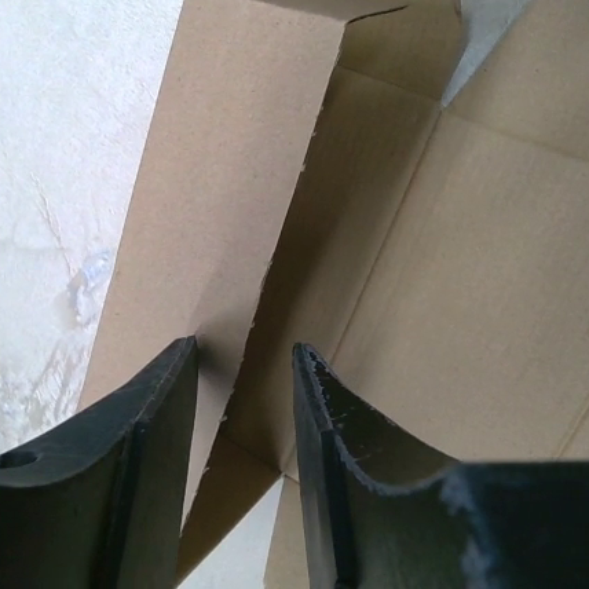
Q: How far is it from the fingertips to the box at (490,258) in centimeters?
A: 10.5
